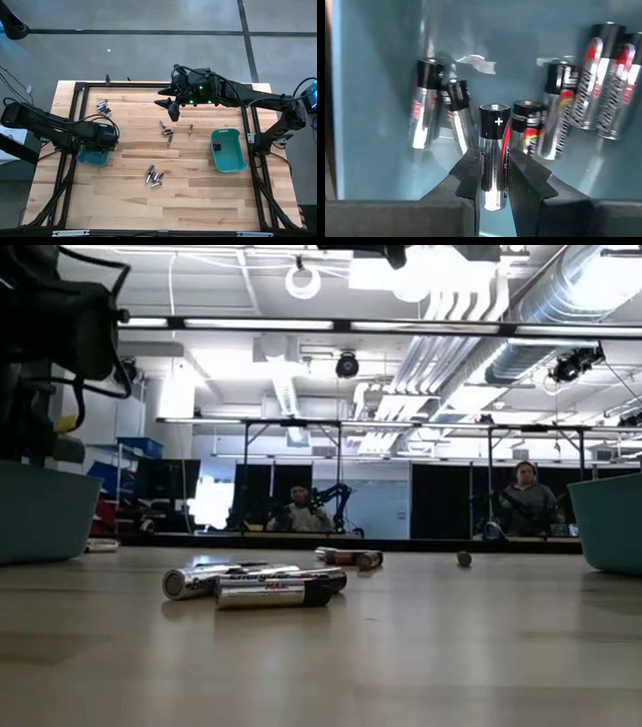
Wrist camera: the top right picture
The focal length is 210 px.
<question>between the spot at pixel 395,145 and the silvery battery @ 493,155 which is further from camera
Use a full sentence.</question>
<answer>Of the spot at pixel 395,145 and the silvery battery @ 493,155, the camera is farther from the spot at pixel 395,145.</answer>
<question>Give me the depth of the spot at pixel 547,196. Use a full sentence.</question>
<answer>The camera depth at the spot at pixel 547,196 is 6.1 cm.</answer>
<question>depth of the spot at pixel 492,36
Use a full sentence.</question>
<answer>The spot at pixel 492,36 appears at a camera distance of 11.0 cm.</answer>
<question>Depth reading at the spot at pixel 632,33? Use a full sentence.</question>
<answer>In camera coordinates, the spot at pixel 632,33 has a depth of 9.5 cm.</answer>
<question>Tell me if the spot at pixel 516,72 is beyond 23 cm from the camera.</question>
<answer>No.</answer>
